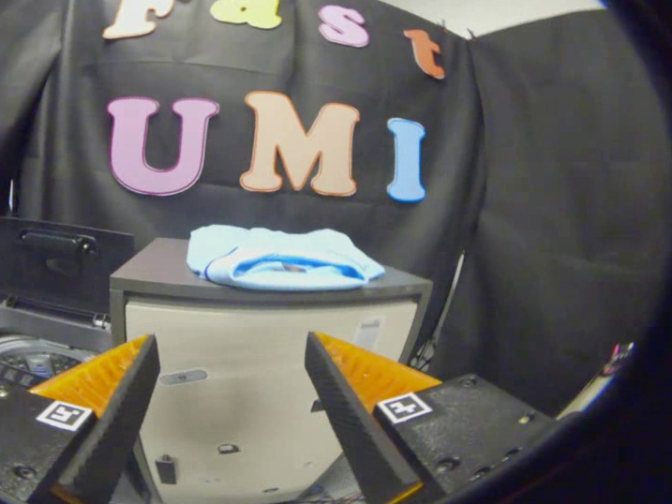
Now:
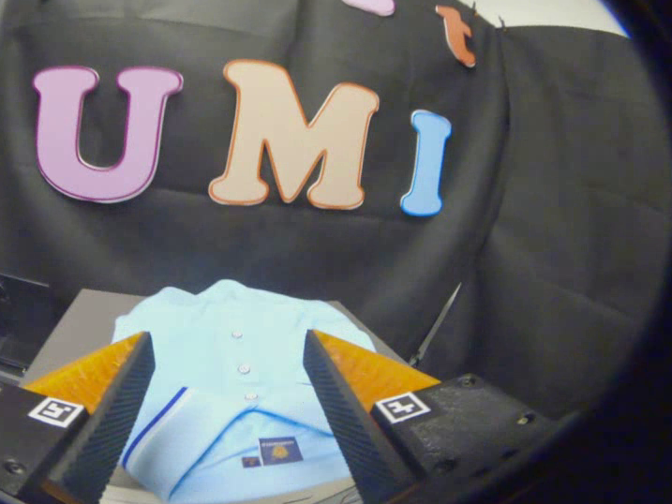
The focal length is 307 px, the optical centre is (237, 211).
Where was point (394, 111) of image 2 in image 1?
[372, 120]
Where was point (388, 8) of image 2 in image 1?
[363, 41]
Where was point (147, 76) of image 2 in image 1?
[194, 104]
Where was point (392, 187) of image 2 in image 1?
[379, 179]
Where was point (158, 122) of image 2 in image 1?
[203, 136]
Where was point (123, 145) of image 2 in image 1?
[178, 154]
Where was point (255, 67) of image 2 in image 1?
[266, 96]
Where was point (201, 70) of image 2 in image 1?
[230, 99]
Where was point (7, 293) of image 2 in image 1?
[97, 246]
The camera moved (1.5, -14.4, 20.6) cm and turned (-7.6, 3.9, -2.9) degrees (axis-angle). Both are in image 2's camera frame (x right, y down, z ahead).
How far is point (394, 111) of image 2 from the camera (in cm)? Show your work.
Same point in image 1: (372, 120)
Lens distortion: too large to triangulate
Depth by eye ~ 61.0 cm
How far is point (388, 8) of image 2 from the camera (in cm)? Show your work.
Same point in image 1: (363, 41)
Lens distortion: too large to triangulate
Depth by eye ~ 56.7 cm
